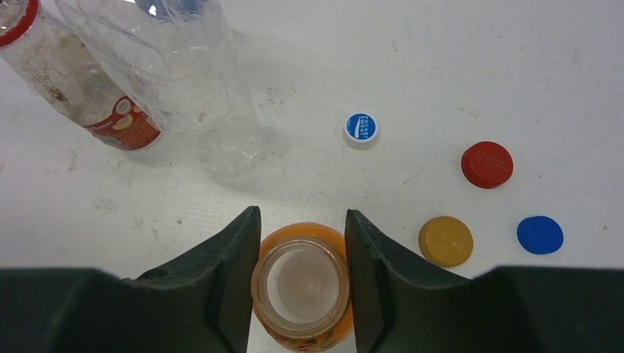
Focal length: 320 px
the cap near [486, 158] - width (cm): 4
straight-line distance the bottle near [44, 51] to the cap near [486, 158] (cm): 31
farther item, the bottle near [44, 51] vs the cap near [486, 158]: cap
